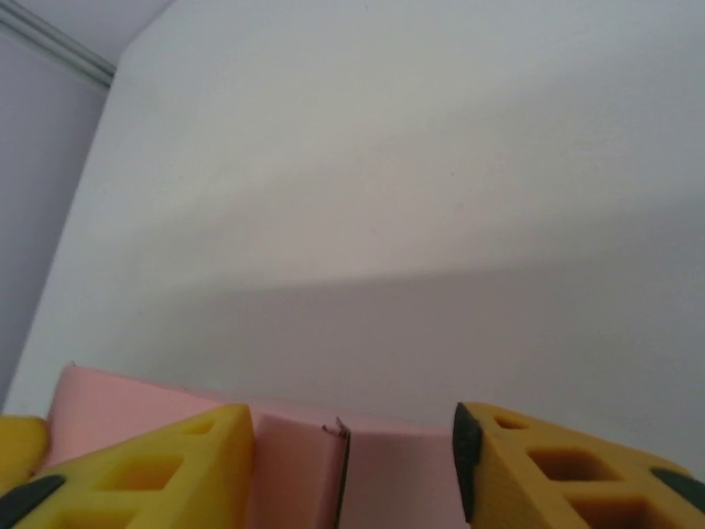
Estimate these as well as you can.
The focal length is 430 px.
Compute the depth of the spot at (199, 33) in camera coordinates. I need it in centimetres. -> That's 49.3 centimetres.
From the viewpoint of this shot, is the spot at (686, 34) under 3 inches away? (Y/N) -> N
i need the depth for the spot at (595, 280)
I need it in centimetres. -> I'd say 15.5 centimetres.
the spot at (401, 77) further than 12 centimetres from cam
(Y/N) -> Y
